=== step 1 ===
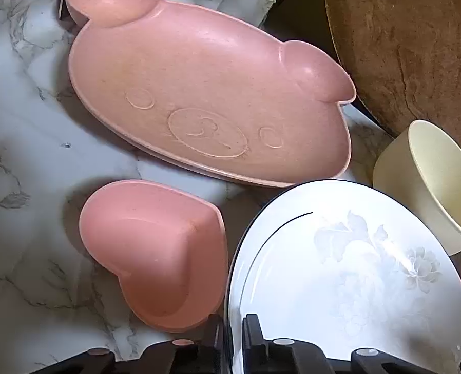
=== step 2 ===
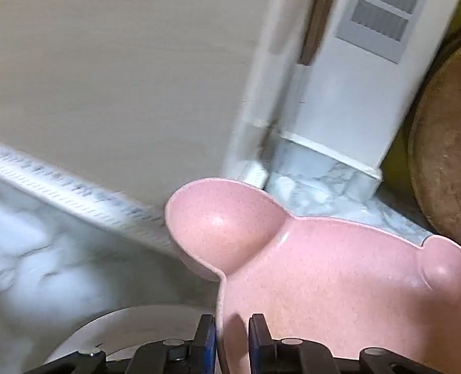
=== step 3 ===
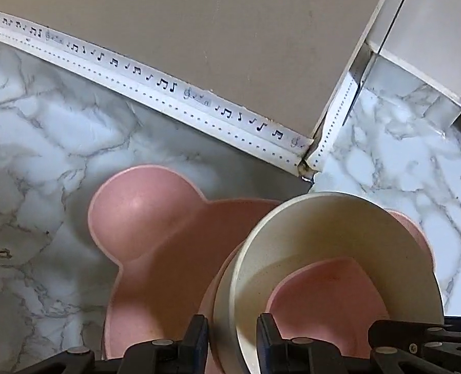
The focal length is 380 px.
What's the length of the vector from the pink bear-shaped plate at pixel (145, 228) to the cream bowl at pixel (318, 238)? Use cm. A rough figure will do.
Around 11 centimetres

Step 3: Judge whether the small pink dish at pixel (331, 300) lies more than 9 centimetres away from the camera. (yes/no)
Yes

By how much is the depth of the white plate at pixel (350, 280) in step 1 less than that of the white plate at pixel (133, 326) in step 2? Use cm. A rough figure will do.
4 centimetres

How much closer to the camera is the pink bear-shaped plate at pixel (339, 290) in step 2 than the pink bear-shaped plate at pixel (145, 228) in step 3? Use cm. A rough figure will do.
4 centimetres

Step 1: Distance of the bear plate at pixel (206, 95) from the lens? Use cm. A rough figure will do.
Around 27 centimetres

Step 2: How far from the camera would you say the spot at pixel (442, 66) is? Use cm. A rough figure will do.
Around 37 centimetres

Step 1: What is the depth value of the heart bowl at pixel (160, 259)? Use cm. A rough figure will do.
Around 19 centimetres

